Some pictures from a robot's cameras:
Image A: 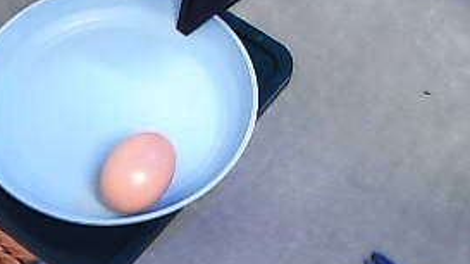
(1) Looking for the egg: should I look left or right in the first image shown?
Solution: Left.
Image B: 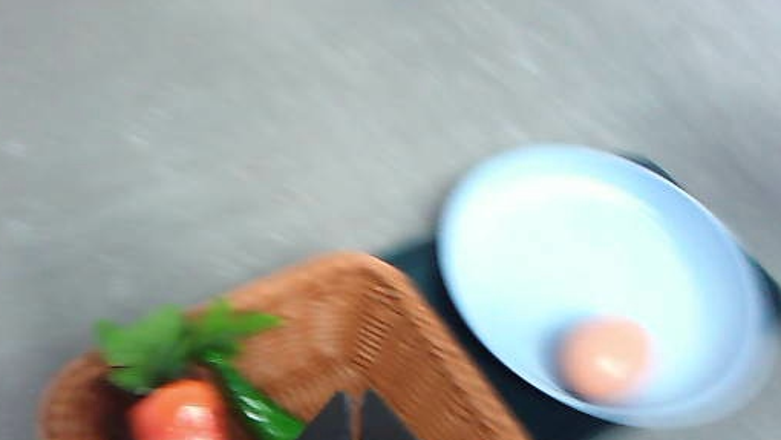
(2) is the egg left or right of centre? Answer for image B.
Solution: Right.
